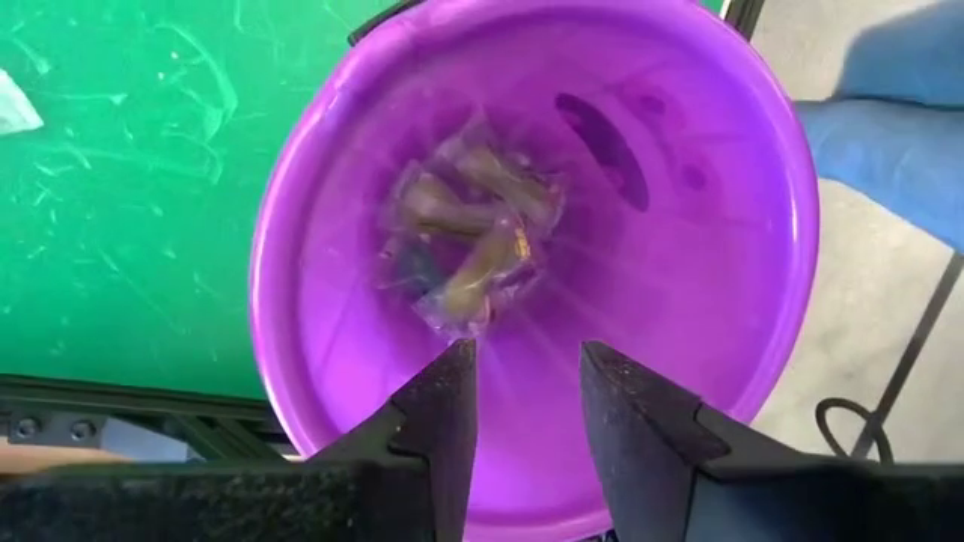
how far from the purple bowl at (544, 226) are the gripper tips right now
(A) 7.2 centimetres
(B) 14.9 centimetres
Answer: (B)
